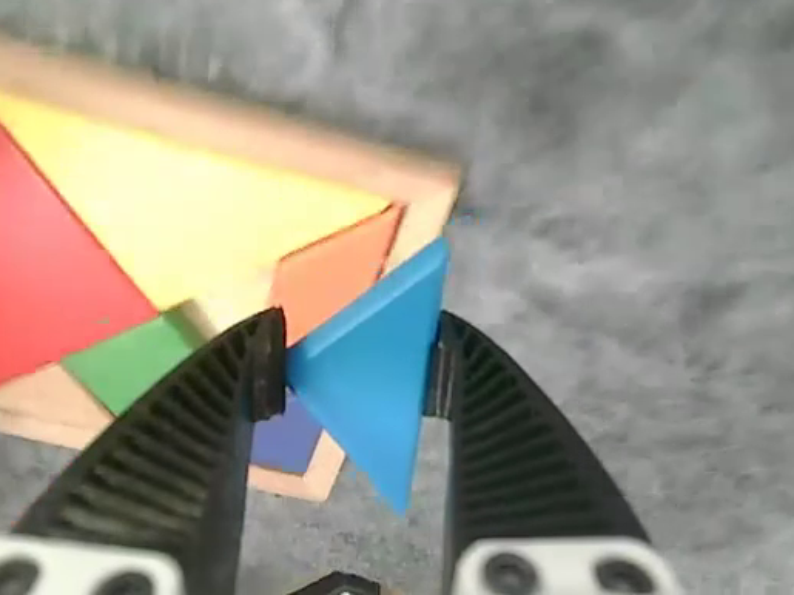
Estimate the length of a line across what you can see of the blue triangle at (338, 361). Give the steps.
Real size ≈ 2.5 cm
Edge pixels: (288, 353), (425, 376)
Apparent size = √((425 − 288)² + (376 − 353)²) = 139 px
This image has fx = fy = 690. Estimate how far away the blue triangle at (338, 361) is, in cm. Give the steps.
Distance from the camera = focal length × real size / apparent size = 690 × 2.5 / 139 = 12.4 cm
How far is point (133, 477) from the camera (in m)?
0.09
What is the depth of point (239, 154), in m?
0.17
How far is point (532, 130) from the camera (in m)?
0.17
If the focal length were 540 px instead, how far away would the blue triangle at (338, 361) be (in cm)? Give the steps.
Distance from the camera = focal length × real size / apparent size = 540 × 2.5 / 139 = 9.7 cm
